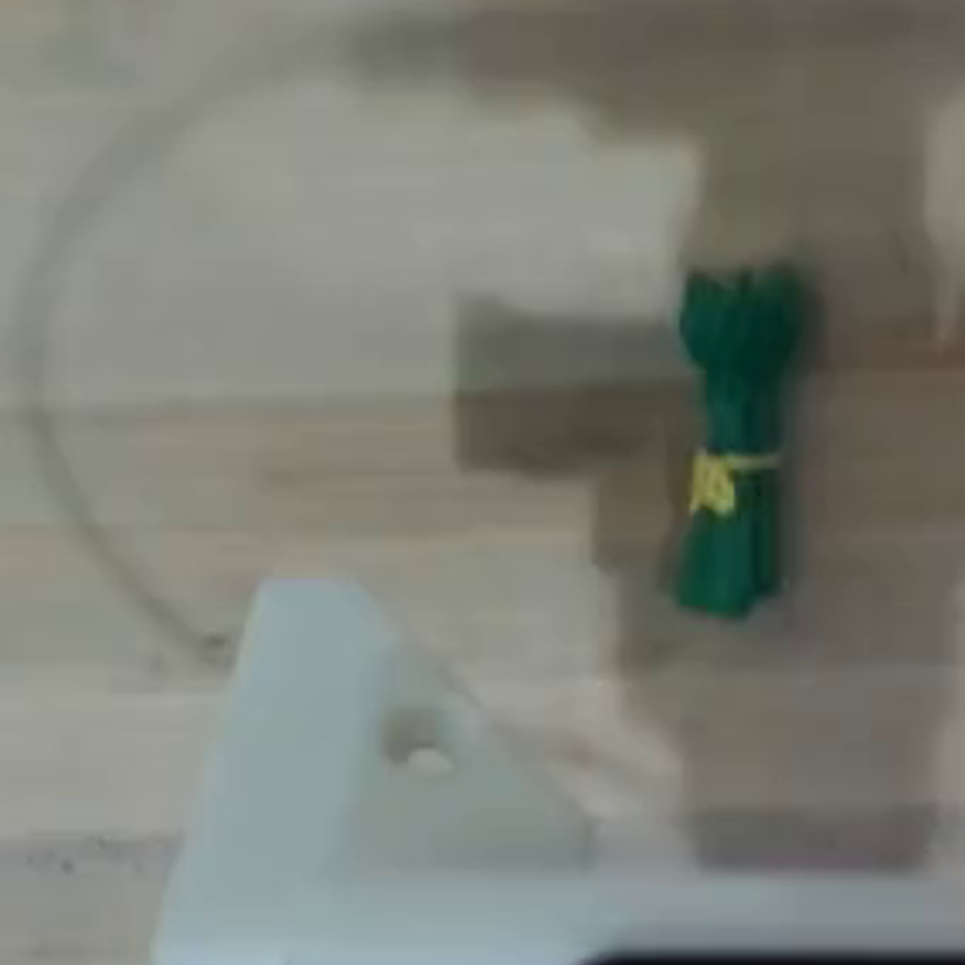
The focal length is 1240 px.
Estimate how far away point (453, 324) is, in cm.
35.4
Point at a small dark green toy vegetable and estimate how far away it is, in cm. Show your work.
Position in the image: (739, 443)
Edges: (738, 617), (747, 267)
Size in pixels = √((747 - 738)² + (617 - 267)²) = 350 px
Actual size ≈ 9.6 cm
Depth = focal length × actual size / size in pixels = 1240 × 9.6 / 350 = 34.0 cm
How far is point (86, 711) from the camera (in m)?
0.379
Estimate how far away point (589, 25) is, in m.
0.341
